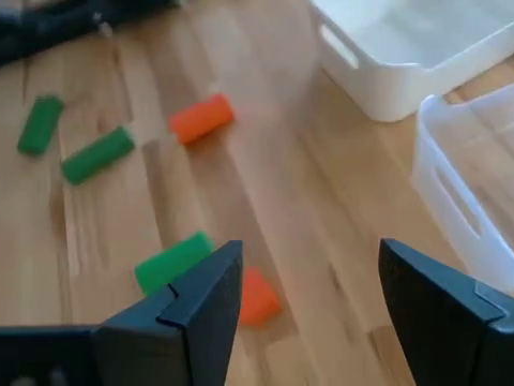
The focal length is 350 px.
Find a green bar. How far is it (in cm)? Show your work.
Position in the image: (115, 145)
Endpoints: (66, 175), (130, 135)
Span in pixels = √((130 - 66)² + (175 - 135)²) = 75 px
True span ≈ 7.5 cm
Distance = focal length × true span / span in pixels = 350 × 7.5 / 75 = 35.0 cm
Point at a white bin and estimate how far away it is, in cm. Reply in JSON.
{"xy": [405, 47], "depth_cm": 37.6}
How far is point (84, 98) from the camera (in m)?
0.415
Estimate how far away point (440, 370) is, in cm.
7.3
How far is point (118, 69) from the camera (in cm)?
43.0
